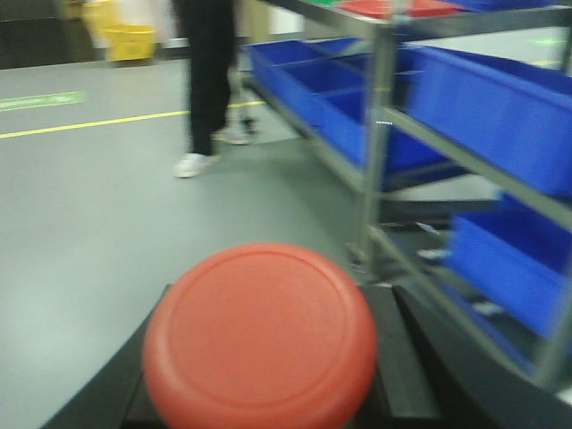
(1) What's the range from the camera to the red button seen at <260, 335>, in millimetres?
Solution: 75 millimetres
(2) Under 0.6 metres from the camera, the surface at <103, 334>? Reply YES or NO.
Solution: NO
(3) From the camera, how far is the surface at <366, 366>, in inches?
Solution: 2.9 inches
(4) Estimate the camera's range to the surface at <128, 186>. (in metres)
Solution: 2.116 metres
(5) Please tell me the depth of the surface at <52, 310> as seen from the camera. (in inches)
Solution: 56.7 inches
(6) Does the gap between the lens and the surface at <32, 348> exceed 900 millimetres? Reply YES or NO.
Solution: YES
